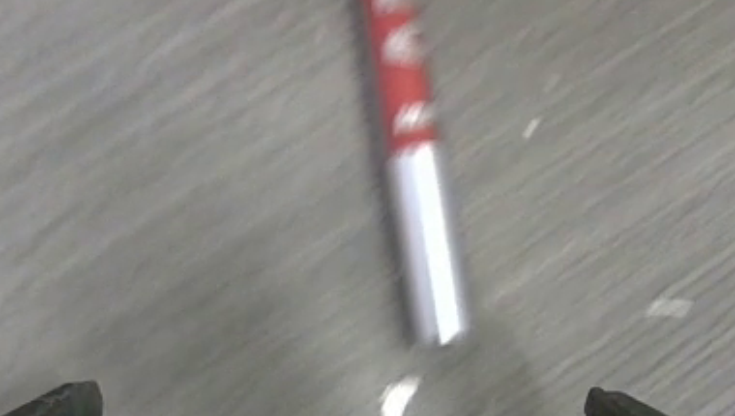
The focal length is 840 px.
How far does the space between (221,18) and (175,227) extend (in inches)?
1.85

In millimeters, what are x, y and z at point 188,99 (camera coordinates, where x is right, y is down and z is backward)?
(-38, -23, -181)

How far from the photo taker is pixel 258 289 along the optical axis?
17.4 centimetres

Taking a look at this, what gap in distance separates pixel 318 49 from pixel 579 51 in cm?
6.0

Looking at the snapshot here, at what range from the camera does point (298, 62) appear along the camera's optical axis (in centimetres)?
18.7

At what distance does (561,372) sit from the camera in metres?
0.179

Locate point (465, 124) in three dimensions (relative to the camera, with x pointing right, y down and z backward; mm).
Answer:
(22, -18, -189)

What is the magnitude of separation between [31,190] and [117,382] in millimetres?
43

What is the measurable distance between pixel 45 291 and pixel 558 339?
0.355 feet

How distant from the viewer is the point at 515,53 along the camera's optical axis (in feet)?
0.639

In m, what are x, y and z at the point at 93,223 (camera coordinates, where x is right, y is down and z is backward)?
(-0.056, 0.003, -0.172)

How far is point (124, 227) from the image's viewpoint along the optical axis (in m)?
0.173

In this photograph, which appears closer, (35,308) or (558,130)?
(35,308)

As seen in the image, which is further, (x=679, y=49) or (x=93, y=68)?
(x=679, y=49)

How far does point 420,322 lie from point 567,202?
0.149 ft

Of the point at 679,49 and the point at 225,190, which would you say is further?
the point at 679,49

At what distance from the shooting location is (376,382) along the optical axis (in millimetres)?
173

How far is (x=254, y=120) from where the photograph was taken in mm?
182

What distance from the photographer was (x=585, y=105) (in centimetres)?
19.4

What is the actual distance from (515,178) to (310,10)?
5.8 centimetres

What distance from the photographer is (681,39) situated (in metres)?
0.202
